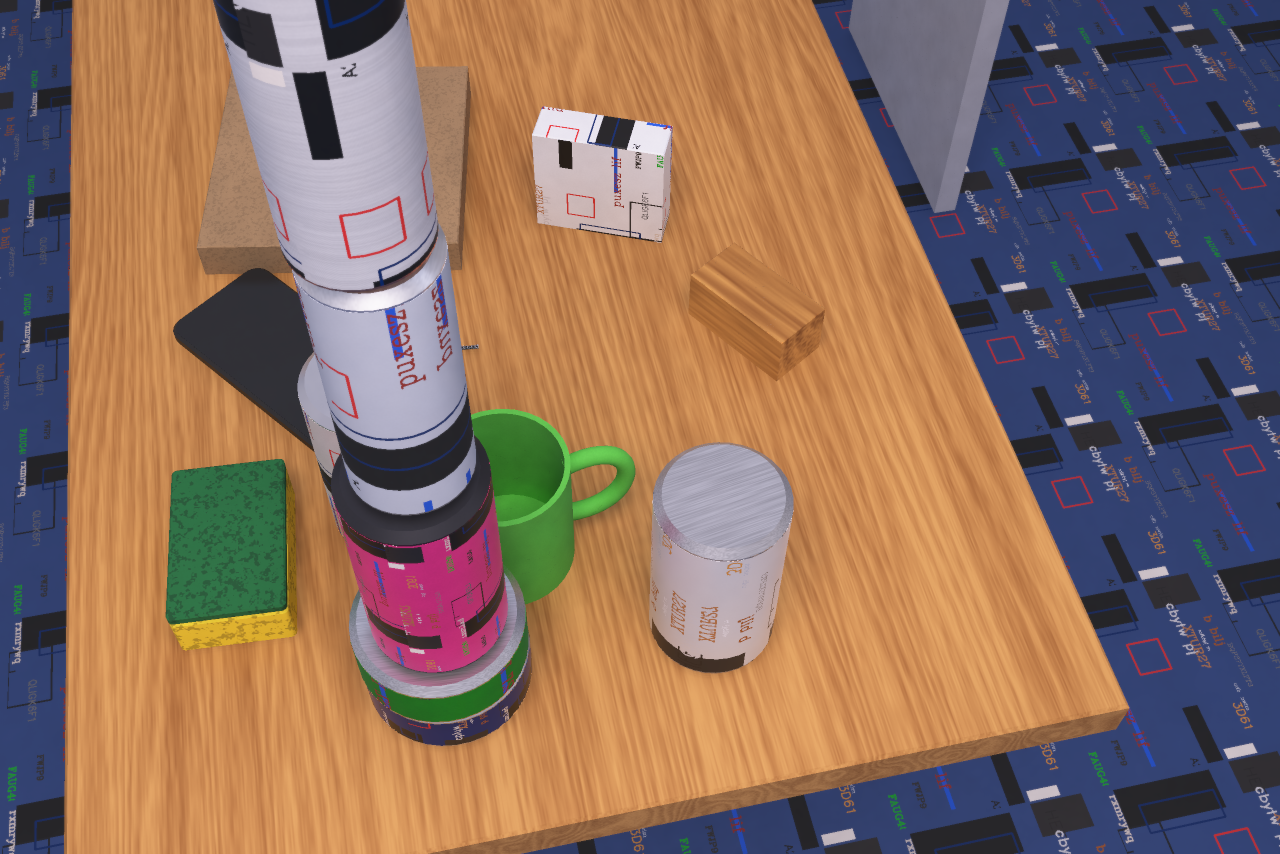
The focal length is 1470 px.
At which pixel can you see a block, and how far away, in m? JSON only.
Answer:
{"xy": [755, 311], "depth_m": 0.863}

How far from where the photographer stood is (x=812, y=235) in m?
0.949

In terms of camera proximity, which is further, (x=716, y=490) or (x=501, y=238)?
(x=501, y=238)

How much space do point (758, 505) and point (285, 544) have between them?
257 mm

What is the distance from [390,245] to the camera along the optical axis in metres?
0.469

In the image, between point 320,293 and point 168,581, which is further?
point 168,581

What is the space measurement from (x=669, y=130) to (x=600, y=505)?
246 millimetres

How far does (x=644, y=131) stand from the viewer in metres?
0.892

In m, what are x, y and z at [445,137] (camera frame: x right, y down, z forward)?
(-0.127, -0.189, 0.961)

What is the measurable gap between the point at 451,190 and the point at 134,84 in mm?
267

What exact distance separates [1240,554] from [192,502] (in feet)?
4.843

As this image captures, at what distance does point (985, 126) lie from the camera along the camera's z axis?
2320mm

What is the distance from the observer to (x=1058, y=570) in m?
0.804

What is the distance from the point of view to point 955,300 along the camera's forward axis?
2.106 meters

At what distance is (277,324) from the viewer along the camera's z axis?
35.03 inches

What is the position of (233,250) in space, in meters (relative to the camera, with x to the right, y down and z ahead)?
(-0.251, -0.109, 0.906)

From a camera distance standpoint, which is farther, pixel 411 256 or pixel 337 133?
pixel 411 256

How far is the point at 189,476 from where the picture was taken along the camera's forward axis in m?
0.792
